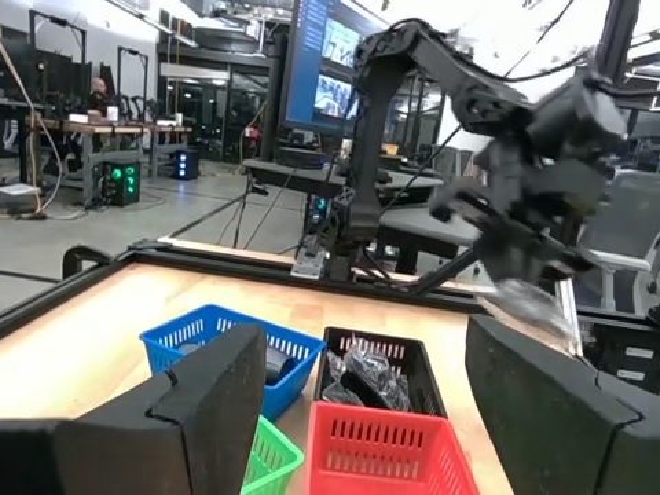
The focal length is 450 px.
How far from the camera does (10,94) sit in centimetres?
369.4

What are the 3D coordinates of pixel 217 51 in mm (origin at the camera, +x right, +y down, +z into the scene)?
(-1227, -2141, 4844)

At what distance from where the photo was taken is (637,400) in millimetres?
64

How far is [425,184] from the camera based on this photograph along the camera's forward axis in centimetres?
160.6

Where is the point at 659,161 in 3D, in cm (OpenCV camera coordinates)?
(325.2, -84.9, 441.7)

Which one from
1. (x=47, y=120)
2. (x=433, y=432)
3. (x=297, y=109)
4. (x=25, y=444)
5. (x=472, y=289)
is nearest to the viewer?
(x=25, y=444)

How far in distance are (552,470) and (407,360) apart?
1.501 ft

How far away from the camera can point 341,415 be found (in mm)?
356

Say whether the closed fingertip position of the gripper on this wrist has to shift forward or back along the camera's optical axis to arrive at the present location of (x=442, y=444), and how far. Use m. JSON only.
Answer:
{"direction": "forward", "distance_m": 0.238}

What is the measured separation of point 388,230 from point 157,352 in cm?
88.1

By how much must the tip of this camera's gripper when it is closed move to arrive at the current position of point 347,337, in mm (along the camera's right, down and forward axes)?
(11, 85, 410)

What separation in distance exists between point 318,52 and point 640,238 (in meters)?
1.607

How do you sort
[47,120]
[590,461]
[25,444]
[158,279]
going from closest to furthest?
1. [25,444]
2. [590,461]
3. [158,279]
4. [47,120]

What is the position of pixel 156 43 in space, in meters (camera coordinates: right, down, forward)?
(-1.874, -2.197, 4.747)

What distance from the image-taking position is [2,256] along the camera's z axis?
2.628 m

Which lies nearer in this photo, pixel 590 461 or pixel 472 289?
pixel 590 461

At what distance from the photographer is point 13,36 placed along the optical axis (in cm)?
389.1

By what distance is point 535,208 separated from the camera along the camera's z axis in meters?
0.424

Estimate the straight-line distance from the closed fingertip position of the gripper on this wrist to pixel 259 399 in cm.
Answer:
3.0

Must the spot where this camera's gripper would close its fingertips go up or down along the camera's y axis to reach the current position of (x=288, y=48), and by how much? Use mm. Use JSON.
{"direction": "up", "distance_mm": 556}

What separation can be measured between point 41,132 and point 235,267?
12.444 feet

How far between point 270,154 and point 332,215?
2.465 feet

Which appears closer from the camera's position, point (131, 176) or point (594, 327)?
point (594, 327)

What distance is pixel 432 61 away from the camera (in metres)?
0.580

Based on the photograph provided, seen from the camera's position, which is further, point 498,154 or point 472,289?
point 472,289

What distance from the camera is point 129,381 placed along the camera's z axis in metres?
0.448

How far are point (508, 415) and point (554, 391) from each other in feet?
0.057
